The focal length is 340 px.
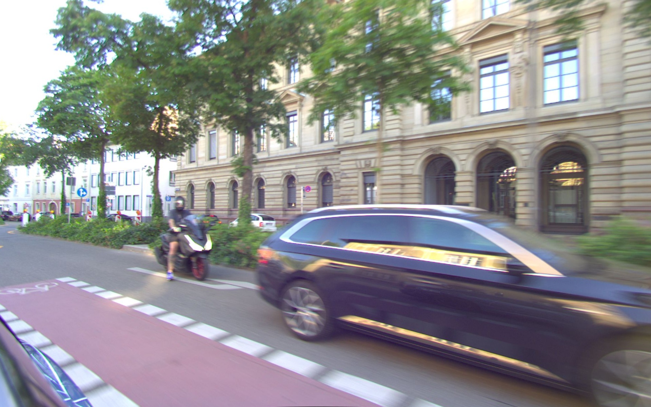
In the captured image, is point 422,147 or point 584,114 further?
point 422,147

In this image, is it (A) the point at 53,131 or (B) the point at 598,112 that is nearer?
(B) the point at 598,112

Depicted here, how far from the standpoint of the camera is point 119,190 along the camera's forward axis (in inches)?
1904

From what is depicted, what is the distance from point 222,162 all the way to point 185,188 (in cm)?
635

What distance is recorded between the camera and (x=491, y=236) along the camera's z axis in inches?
113

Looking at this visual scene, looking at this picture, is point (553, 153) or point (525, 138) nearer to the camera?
point (525, 138)

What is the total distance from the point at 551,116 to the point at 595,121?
160 centimetres

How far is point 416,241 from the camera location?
3.07 metres

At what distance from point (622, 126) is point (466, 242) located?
15.1 m

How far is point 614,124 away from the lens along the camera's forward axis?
45.8 ft

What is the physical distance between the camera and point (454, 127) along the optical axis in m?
18.0

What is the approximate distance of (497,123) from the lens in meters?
16.3

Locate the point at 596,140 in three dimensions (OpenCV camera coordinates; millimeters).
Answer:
(11647, -2533, 14285)

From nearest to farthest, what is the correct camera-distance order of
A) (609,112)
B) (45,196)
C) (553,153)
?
(609,112) → (553,153) → (45,196)

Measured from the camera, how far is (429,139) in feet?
61.3

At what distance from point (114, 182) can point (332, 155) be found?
1323 inches

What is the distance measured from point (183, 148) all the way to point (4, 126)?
34068 mm

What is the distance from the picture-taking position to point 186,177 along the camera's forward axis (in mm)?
34807

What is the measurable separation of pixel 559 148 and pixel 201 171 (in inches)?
1135

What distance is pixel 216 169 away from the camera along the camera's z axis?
31.7m

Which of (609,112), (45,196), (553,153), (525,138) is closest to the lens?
(609,112)

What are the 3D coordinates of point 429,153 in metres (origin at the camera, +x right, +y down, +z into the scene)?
(6.01, -2.59, 18.64)

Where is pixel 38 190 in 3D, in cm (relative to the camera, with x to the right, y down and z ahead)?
(-5033, -208, 6040)
